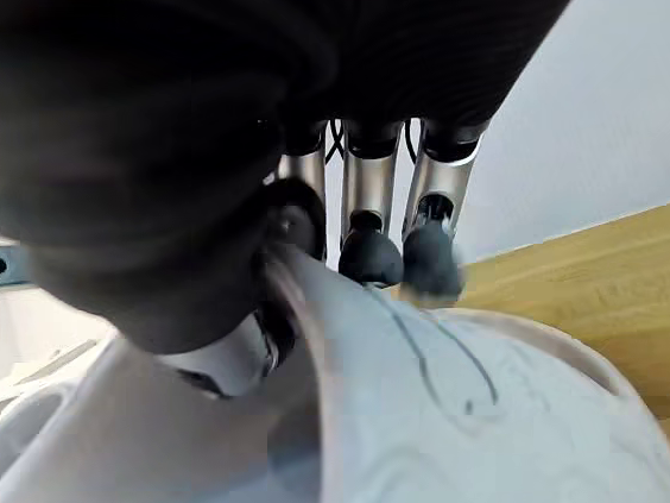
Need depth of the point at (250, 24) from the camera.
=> Estimated at 4.4 cm.
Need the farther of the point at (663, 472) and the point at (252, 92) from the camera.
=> The point at (663, 472) is the more distant one.
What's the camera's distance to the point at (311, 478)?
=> I'd estimate 6.6 cm.
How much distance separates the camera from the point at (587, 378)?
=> It's 11.4 cm away.
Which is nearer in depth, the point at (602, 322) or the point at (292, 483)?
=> The point at (292, 483), I think.
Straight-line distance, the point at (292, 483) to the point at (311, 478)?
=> Approximately 0.4 cm.
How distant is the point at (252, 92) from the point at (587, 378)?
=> Best guess: 12.9 cm.
